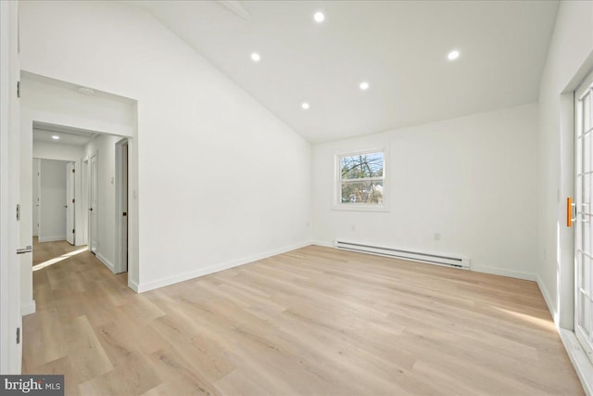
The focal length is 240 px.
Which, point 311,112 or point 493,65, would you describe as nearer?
point 493,65

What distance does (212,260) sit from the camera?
3.84 meters

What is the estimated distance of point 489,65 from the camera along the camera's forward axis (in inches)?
117

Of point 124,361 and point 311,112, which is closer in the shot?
point 124,361

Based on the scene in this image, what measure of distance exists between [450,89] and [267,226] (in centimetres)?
374

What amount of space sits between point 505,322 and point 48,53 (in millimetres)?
5163

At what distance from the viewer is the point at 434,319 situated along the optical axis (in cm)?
235

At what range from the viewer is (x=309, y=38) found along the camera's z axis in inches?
123

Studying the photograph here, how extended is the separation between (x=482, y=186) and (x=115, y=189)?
5817 millimetres

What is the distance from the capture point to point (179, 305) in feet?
8.82

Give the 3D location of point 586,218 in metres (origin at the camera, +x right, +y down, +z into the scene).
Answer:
(2.22, 0.16, 1.86)

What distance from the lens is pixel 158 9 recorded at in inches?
122

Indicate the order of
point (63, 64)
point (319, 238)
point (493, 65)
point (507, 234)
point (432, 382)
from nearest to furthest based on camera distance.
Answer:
1. point (432, 382)
2. point (63, 64)
3. point (493, 65)
4. point (507, 234)
5. point (319, 238)

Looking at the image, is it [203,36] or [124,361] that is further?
[203,36]

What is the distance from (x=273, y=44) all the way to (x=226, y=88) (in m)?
1.14

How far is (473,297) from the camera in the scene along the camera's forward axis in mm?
2857

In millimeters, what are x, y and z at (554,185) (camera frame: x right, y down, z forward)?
(2557, -129, 2412)

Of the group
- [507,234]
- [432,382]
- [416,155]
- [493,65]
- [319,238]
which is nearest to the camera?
[432,382]

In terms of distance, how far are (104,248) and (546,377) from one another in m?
5.80

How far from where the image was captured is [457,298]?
9.29ft

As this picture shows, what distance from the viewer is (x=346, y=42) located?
10.0 feet

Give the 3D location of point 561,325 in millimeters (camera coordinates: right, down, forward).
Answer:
(2300, 1108, 2109)

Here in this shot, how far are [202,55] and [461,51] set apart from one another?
351 cm
